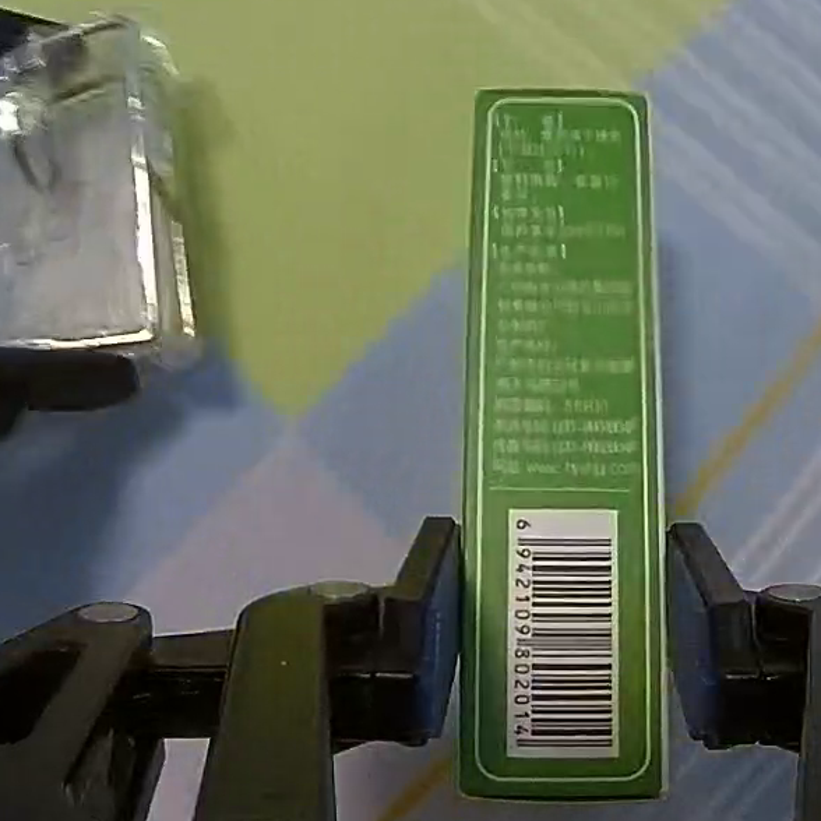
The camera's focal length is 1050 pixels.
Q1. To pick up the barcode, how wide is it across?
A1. ~12 millimeters

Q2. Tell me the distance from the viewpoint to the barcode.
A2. ~110 millimeters

